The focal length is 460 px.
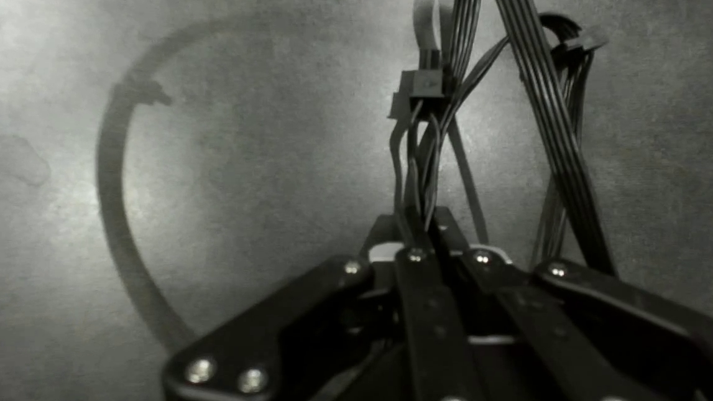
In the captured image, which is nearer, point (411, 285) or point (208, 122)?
point (411, 285)

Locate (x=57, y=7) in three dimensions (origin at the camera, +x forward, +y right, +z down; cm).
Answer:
(17.6, -11.9, -7.7)

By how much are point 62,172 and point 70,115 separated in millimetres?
22

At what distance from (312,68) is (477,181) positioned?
0.082m

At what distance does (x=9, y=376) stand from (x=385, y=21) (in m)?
0.202

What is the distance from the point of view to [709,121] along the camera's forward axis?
20.0 cm

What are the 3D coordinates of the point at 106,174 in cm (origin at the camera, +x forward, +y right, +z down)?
(17.6, -9.8, -1.0)

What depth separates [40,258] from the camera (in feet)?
0.565

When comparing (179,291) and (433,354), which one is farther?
(179,291)

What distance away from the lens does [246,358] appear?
0.088 meters

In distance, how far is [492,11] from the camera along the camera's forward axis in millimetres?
193

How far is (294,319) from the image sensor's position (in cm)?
9.9

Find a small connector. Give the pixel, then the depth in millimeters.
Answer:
(427, 84), 165 millimeters

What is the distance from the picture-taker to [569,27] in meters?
0.189

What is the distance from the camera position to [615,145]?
0.197m

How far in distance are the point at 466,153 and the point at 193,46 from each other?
0.393ft

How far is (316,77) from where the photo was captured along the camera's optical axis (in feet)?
0.609

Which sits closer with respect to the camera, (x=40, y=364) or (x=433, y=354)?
(x=433, y=354)

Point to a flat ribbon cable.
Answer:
(536,86)
